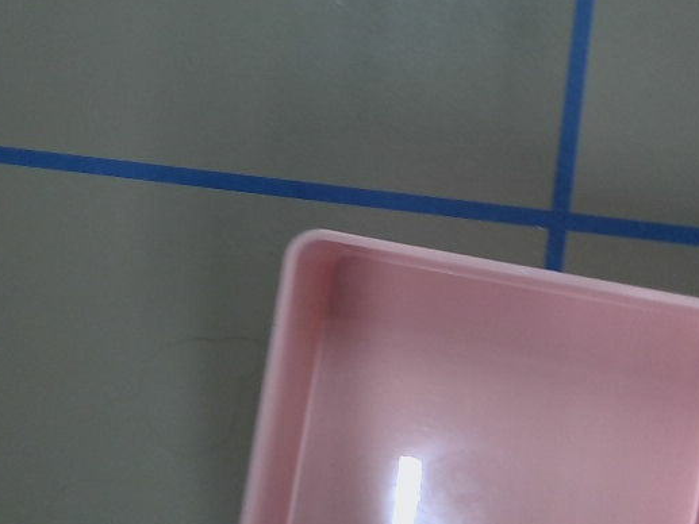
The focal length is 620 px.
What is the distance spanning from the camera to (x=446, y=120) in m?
0.355

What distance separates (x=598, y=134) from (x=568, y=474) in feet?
0.631

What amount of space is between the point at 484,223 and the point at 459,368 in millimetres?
84

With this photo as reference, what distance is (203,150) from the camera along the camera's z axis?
1.203ft

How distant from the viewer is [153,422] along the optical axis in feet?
1.231

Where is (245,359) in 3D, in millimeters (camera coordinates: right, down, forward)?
(-61, 57, 369)

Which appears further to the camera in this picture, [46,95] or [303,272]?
[46,95]

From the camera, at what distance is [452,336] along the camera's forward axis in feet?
1.173

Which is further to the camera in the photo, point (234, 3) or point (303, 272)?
point (234, 3)

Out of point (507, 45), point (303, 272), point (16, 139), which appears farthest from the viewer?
point (16, 139)

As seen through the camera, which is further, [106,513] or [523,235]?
[106,513]

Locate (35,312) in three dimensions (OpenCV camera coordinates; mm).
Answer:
(-189, 30, 378)

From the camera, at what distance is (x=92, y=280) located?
1.229 feet

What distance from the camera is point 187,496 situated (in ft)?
1.232

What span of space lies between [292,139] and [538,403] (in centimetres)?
20.6

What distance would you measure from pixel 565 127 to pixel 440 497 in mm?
222

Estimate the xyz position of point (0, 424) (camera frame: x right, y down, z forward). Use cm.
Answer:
(-21.2, 9.9, 38.3)

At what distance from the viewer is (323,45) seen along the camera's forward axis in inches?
14.12

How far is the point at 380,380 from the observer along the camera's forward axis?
1.186ft

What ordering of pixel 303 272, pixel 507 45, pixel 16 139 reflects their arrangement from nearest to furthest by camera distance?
pixel 303 272, pixel 507 45, pixel 16 139

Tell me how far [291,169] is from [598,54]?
0.186 metres

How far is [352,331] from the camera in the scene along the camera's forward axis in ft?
1.185

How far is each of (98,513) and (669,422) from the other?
336 mm
